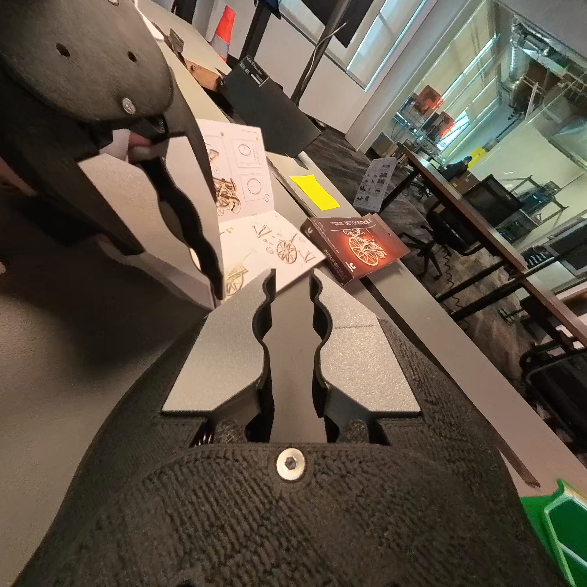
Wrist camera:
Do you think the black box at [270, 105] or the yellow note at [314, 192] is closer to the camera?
the yellow note
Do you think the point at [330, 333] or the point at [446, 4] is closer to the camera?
the point at [330, 333]
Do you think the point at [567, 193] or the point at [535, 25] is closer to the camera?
the point at [535, 25]
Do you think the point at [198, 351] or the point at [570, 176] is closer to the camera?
the point at [198, 351]
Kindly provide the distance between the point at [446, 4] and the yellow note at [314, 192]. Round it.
5.50 m
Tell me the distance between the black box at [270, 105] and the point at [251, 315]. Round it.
0.54 m
